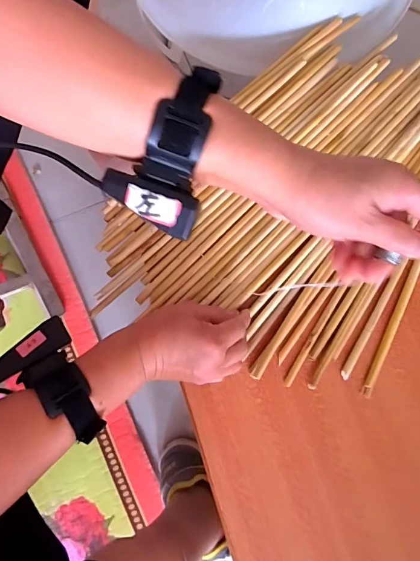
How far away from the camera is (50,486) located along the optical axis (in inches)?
25.49

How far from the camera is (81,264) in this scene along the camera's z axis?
677 millimetres

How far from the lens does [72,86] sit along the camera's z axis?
204 mm

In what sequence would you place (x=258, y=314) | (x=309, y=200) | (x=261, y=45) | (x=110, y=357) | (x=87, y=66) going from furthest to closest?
(x=261, y=45) → (x=258, y=314) → (x=110, y=357) → (x=309, y=200) → (x=87, y=66)

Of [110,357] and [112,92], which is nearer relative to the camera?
[112,92]

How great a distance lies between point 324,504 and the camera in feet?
1.438

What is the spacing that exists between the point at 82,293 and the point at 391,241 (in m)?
0.547

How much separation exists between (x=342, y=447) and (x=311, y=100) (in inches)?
16.23

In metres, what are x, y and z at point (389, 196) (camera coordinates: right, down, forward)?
(0.118, -0.056, 0.241)

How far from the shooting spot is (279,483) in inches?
17.22

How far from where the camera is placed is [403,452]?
43.9cm

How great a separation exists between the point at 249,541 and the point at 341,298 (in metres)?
0.280

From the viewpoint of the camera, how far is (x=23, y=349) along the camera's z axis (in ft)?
1.080

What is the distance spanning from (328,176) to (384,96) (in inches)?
12.05

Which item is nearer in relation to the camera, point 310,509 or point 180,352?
point 180,352

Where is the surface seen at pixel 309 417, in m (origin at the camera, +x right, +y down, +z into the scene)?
(0.112, 0.150, 0.440)

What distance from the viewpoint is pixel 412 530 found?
437 mm

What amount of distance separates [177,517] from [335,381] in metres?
0.282

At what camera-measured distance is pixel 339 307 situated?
0.439 m

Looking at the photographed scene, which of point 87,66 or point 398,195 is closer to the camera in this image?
point 87,66

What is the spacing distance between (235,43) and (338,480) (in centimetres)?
57.8

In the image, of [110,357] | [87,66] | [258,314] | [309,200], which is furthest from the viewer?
[258,314]

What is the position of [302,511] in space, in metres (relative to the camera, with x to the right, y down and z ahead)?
(0.100, 0.245, 0.438)
